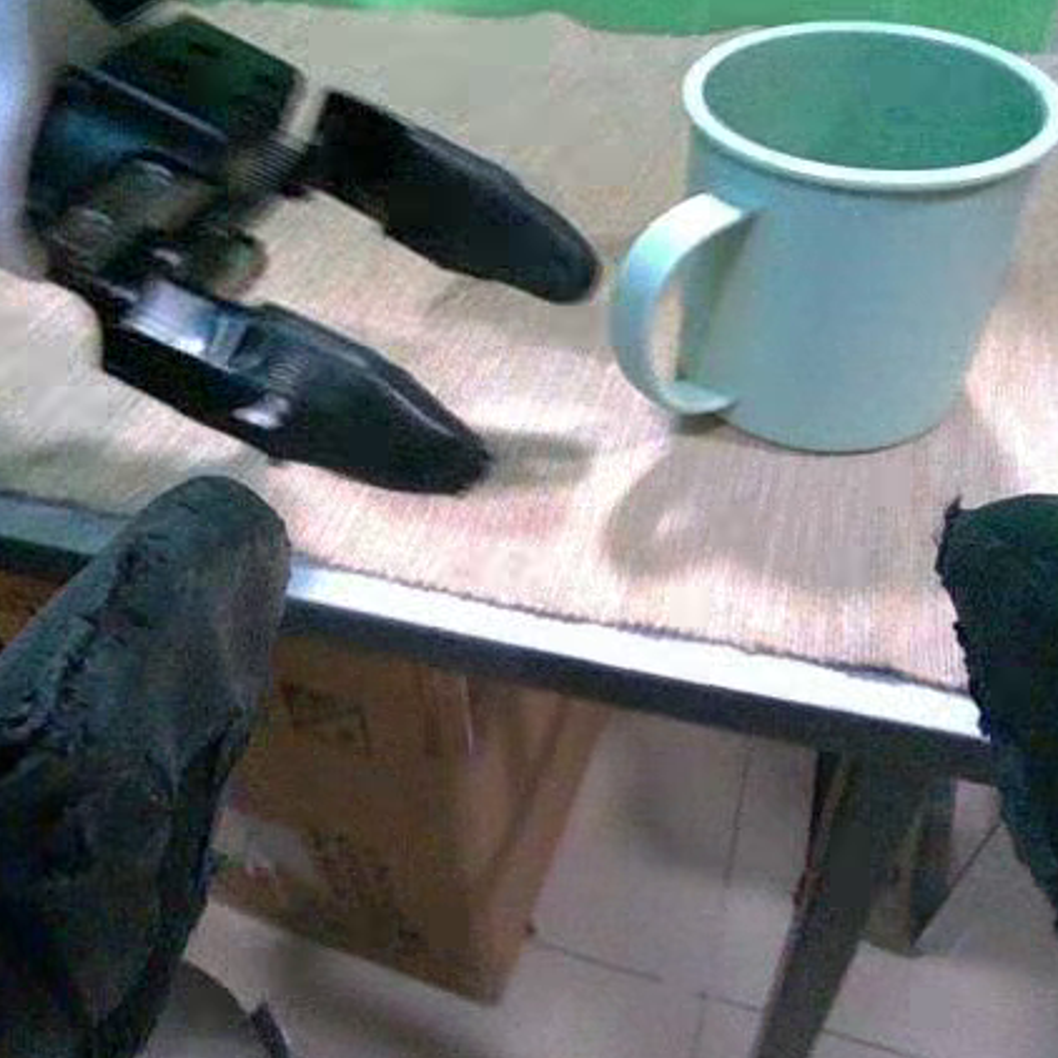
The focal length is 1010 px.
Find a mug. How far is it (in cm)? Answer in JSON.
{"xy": [876, 226], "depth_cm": 21.3}
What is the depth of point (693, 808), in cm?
87.4
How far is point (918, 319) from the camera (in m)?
0.231
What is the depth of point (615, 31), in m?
0.468
